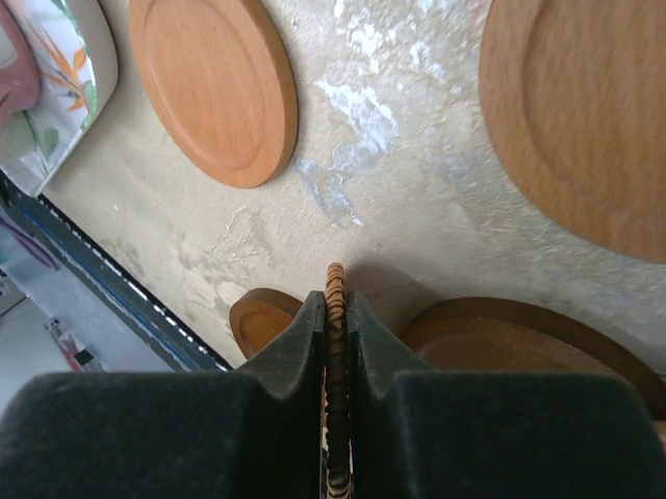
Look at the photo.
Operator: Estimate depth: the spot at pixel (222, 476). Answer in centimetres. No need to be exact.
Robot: 3 cm.
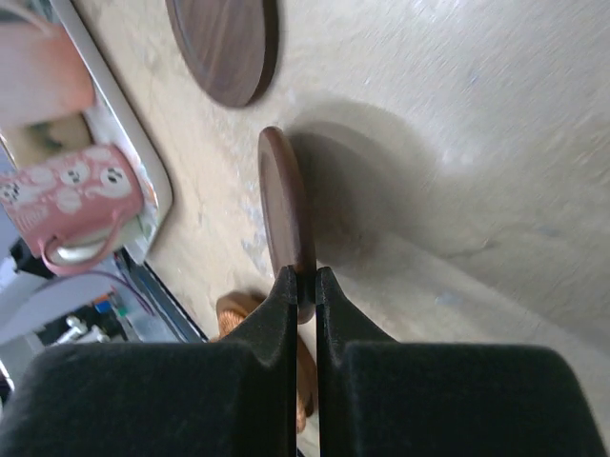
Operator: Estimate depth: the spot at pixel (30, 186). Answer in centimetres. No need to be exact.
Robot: 35 cm.
